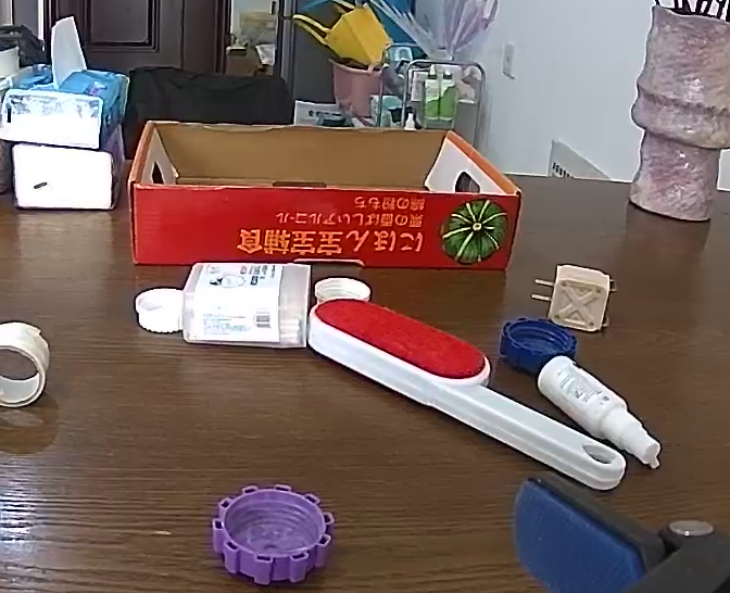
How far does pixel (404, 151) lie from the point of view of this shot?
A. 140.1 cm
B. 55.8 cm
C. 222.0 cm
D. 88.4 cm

D.

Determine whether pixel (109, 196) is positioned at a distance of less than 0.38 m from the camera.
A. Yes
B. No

B.

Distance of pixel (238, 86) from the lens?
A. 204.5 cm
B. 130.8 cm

A.

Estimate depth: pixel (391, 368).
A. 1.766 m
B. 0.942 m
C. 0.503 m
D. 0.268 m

C.

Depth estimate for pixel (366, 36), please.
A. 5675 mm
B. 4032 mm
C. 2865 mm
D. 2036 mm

C.

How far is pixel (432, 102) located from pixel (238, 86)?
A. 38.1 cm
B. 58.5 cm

B.

